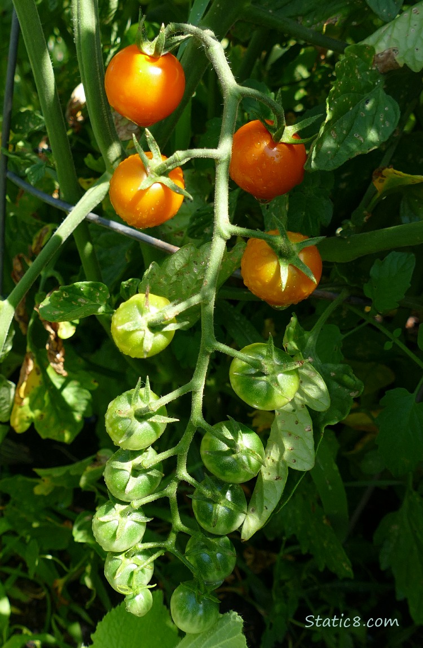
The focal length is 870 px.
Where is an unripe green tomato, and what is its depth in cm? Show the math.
Position in the image: (264, 378)
Edge pixels: (232, 362), (294, 394)
Span in the image = √((294 - 232)² + (394 - 362)²) = 70 px
Actual span ≈ 2.3 cm
Distance from the camera = focal length · actual span / span in the image = 870 · 2.3 / 70 = 28.6 cm
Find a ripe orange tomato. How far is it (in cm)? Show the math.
Position in the image: (144, 85)
Edge pixels: (106, 73), (181, 96)
Span in the image = √((181 - 106)² + (96 - 73)²) = 78 px
Actual span ≈ 2.9 cm
Distance from the camera = focal length · actual span / span in the image = 870 · 2.9 / 78 = 32.3 cm
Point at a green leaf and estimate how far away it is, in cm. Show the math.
Position in the image: (353, 112)
Edge pixels: (335, 168), (371, 47)
Span in the image = √((371 - 335)² + (168 - 47)²) = 126 px
Actual span ≈ 4.8 cm
Distance from the camera = focal length · actual span / span in the image = 870 · 4.8 / 126 = 33.1 cm
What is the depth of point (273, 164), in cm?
31.8
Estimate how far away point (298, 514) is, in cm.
44.1
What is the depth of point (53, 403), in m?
0.454
